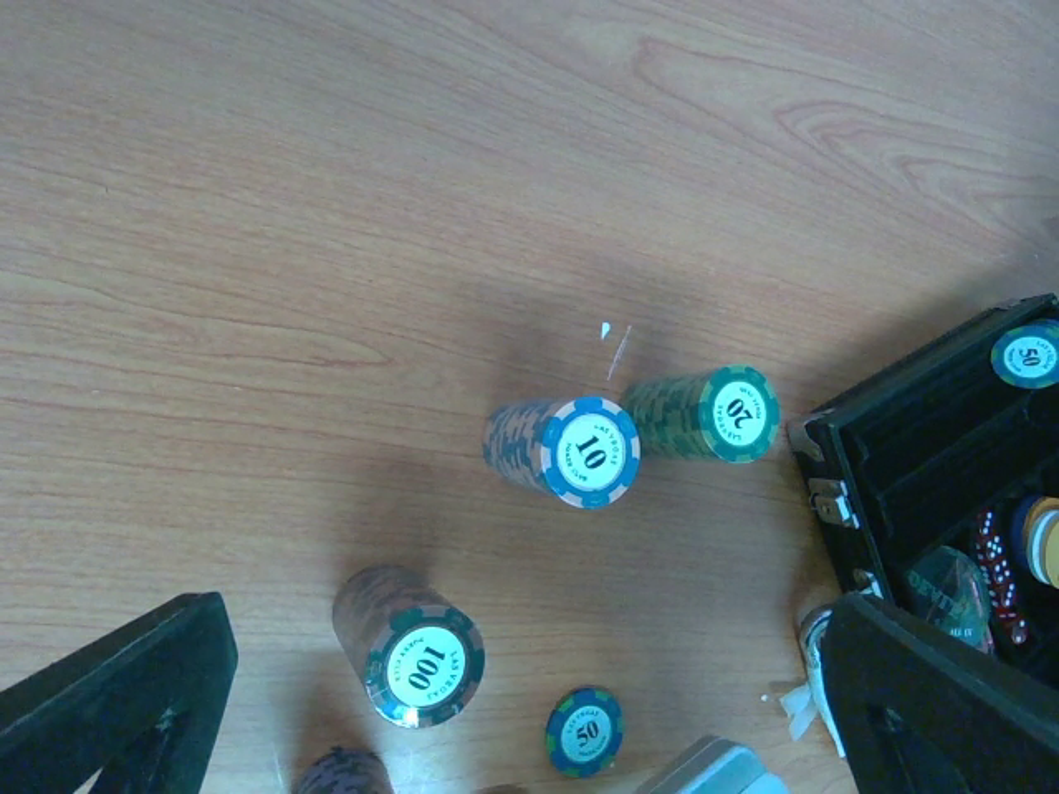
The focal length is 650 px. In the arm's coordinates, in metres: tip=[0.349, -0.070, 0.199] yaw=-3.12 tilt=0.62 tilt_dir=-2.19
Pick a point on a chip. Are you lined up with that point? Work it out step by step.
Chip: pixel (586, 723)
Going straight down, the gripper lands at: (351, 505)
Error right in the image: about 0.108 m
Error up in the image: about -0.106 m
Image right, in the arm's axes = (cos(yaw), sin(yaw)) = (cos(-3.12), sin(-3.12)) = (-1.000, -0.022)
Image up, in the arm's axes = (-sin(yaw), cos(yaw)) = (0.022, -1.000)
Move = error right * image right + error up * image up = 0.108 * (-1.000, -0.022) + (-0.106) * (0.022, -1.000) = (-0.110, 0.104) m
New position = tip + move = (0.349, -0.070) + (-0.110, 0.104) = (0.239, 0.034) m
Distance to move = sqrt((-0.110)^2 + 0.104^2) = 0.151 m
Lined up (within 0.02 m)? 0.151 >= 0.02, so no
